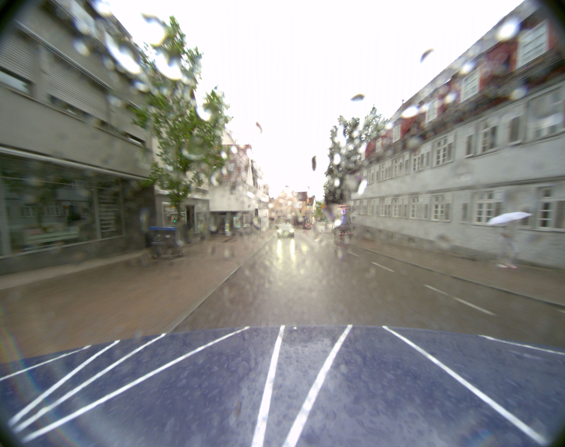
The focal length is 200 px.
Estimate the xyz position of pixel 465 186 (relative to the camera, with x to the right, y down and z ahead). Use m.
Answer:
(8.18, -1.78, 8.91)

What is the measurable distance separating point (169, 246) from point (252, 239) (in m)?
11.4

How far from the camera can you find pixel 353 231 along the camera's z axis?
76.3 ft

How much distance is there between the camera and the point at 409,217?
13007 mm

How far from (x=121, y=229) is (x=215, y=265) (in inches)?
209

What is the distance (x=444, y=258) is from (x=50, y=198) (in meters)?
17.5

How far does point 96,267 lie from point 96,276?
1.73 meters

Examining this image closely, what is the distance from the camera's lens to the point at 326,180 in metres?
31.2

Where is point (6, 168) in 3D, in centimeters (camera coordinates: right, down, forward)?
(-781, -161, 559)

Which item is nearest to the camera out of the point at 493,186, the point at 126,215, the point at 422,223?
the point at 493,186

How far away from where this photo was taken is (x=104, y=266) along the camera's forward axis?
718 centimetres

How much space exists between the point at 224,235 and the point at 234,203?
11.6 feet

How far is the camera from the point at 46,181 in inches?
308

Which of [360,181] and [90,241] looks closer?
[90,241]

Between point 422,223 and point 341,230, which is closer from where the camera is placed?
point 422,223

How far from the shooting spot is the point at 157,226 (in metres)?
9.86

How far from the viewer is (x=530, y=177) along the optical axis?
655 cm

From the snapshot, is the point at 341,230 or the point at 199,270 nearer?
the point at 199,270

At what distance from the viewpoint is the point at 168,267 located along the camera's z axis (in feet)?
24.0

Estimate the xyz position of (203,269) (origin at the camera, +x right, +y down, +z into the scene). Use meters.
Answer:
(-2.87, 1.55, 7.07)

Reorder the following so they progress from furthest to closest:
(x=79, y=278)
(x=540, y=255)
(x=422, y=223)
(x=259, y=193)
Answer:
(x=259, y=193)
(x=422, y=223)
(x=540, y=255)
(x=79, y=278)

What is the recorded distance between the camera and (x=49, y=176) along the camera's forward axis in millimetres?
6727

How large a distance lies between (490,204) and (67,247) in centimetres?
1630
